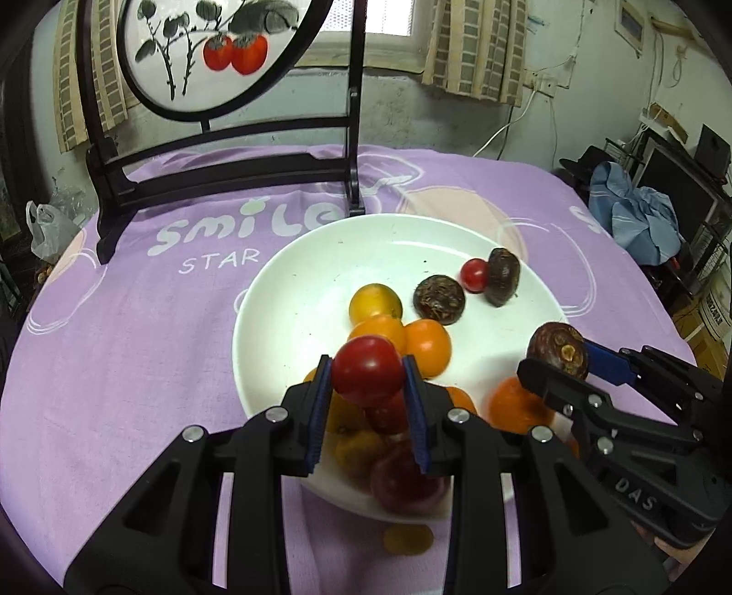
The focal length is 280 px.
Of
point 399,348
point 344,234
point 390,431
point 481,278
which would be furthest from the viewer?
point 344,234

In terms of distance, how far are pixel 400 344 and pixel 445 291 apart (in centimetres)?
7.5

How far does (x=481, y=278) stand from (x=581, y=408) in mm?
157

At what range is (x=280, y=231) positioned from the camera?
276mm

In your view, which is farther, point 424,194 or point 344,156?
point 424,194

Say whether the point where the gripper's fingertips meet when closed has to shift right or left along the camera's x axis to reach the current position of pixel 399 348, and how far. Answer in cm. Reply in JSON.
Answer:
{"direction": "right", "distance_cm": 2.0}

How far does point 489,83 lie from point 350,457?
902 millimetres

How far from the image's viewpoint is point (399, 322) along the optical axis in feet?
0.53

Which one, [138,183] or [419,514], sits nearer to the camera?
[419,514]

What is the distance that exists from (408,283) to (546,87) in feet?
3.68

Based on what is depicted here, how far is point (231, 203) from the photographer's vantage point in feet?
1.02

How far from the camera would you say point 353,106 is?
24.2cm

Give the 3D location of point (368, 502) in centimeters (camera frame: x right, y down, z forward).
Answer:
(0.2, 10.3, 10.9)

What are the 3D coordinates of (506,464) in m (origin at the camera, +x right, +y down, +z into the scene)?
(0.041, 0.051, 0.064)

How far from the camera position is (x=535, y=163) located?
0.95 m

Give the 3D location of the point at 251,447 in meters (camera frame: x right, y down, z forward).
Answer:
(-0.031, 0.042, 0.063)

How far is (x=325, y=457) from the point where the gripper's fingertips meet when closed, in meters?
0.06

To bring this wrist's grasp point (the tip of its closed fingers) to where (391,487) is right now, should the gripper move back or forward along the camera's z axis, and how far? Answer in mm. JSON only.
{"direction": "back", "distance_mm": 34}

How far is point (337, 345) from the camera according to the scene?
200mm

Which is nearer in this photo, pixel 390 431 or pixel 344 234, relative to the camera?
pixel 390 431

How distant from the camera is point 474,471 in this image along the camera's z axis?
0.05 m

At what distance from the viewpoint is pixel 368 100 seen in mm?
755

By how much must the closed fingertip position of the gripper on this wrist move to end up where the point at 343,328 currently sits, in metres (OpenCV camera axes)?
(-0.016, -0.006, 0.080)

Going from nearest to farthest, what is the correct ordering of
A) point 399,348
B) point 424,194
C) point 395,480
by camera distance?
point 395,480 → point 399,348 → point 424,194

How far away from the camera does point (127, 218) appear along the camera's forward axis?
28.8cm

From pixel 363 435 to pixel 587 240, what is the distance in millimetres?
394

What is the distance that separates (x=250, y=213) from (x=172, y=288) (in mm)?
127
